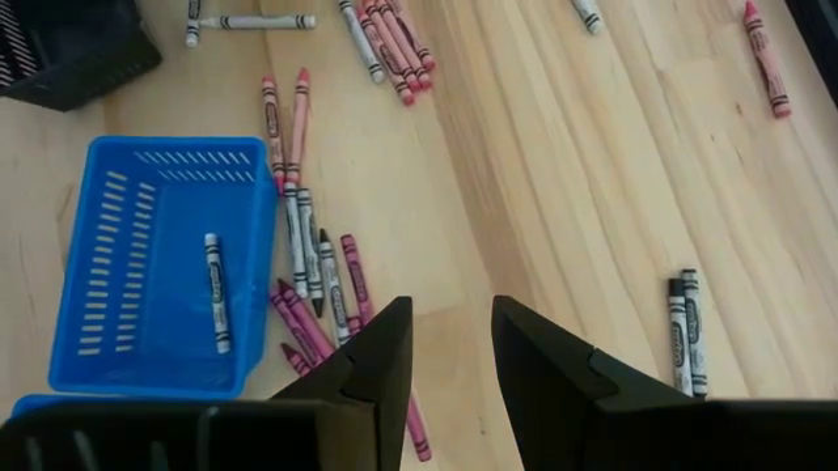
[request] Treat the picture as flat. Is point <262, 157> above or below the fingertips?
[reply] Point <262, 157> appears above the fingertips in the picture.
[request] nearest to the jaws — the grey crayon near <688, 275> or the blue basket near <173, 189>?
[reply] Should be the grey crayon.
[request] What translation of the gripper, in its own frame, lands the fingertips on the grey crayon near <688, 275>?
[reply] The hand-frame displacement from the fingertips to the grey crayon near <688, 275> is 17.1 cm right, 6.6 cm down and 16.0 cm forward.
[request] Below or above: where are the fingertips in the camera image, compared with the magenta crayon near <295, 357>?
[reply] The fingertips appear above the magenta crayon near <295, 357> in the camera image.
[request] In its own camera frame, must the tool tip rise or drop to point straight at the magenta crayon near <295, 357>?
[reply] Go down to aim at the magenta crayon near <295, 357>.
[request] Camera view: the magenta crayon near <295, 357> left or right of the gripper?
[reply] That's left.
